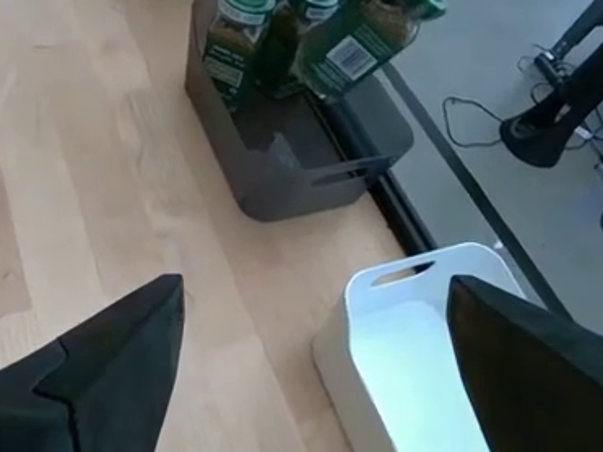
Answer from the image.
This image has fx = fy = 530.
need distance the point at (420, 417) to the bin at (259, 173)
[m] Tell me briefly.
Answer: About 0.21 metres.
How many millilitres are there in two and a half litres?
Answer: 2500 millilitres
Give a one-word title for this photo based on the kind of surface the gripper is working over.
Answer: Tabletop
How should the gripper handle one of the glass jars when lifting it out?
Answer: Grip gently but firmly, keeping it upright
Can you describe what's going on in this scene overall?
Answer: A gripper with two dark fingers is held over a light wooden table. A dark grey container holding some green-lidded jars sits near the top, and a white container with a handle slot is at the lower right. Beyond the table edge, a grey floor with some black equipment and cables is visible.
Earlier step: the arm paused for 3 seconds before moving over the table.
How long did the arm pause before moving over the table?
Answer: 3 seconds
